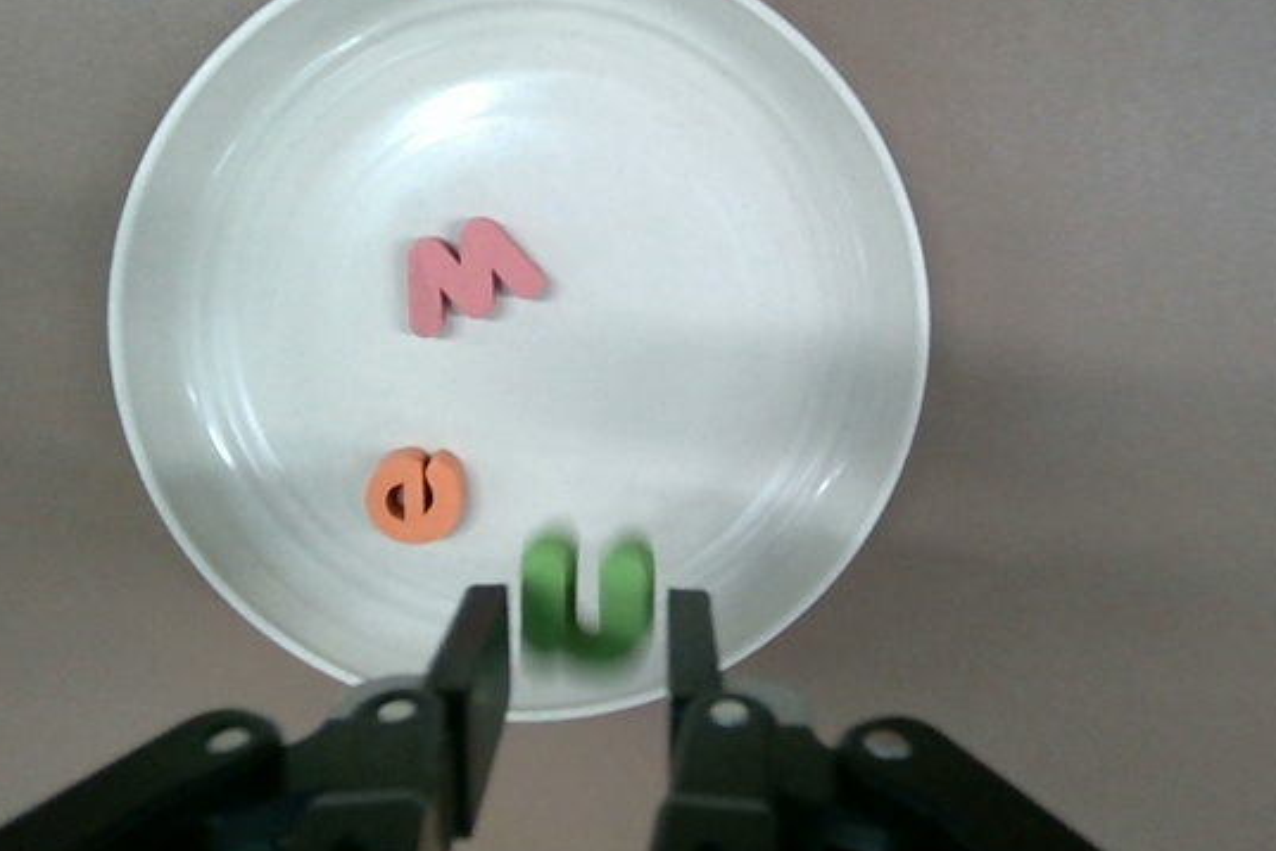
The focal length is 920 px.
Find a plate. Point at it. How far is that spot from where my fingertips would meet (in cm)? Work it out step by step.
Where the fingertips would meet: at (591, 645), depth ≈ 16.4 cm
Plate: at (721, 212), depth ≈ 24.0 cm
Forward = object depth - fingertip depth = 24.0 - 16.4 = 7.6 cm
Right of the fingertips ≈ 2.9 cm
Down from the fingertips ≈ -8.5 cm
Distance = √(forward² + right² + down²) = √(7.6² + 2.9² + (-8.5)²) = 11.8 cm
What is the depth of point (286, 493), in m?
0.243
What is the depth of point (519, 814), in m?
0.272
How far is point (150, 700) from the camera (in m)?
0.259
